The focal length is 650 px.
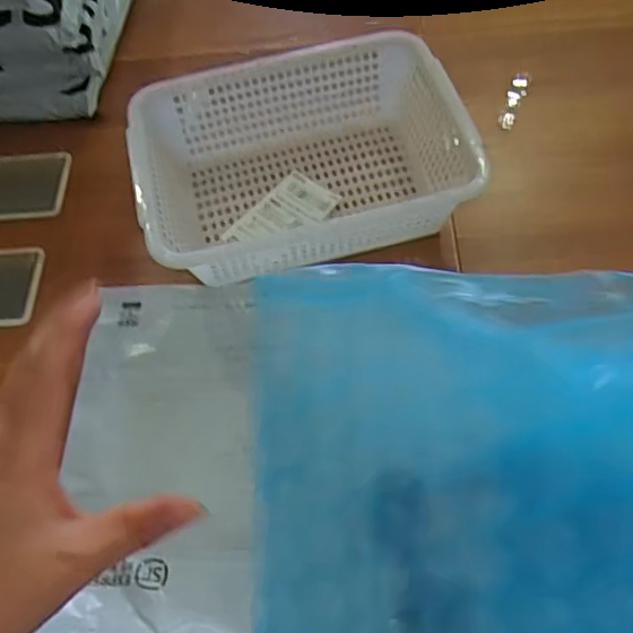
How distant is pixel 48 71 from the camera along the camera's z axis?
2.687 feet

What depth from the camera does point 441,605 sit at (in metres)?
0.340

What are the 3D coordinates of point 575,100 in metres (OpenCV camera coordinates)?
(0.324, -0.270, 0.811)

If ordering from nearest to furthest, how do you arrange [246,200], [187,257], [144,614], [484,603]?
[484,603], [144,614], [187,257], [246,200]

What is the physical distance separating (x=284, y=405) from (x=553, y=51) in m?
0.661

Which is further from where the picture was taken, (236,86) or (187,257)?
(236,86)

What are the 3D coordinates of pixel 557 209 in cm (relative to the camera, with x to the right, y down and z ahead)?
(28.9, -12.8, 78.0)

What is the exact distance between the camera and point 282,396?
394 millimetres

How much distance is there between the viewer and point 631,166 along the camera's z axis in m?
0.757

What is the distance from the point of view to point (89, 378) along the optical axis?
0.660 m

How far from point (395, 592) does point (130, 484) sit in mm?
321

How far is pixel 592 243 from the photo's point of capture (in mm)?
755

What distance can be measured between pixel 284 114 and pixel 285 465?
0.538 m

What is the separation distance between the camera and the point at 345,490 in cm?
36.9

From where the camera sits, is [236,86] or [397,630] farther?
[236,86]

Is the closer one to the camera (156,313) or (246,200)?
(156,313)

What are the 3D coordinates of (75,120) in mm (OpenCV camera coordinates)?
(-319, -259, 859)

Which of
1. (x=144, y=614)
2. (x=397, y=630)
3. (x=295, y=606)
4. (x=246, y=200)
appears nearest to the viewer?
(x=397, y=630)

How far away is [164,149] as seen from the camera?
761mm

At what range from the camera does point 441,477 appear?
33.9cm

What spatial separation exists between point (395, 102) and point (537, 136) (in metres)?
0.186

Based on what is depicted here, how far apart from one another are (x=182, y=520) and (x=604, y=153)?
709 millimetres

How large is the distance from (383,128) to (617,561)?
63.7cm
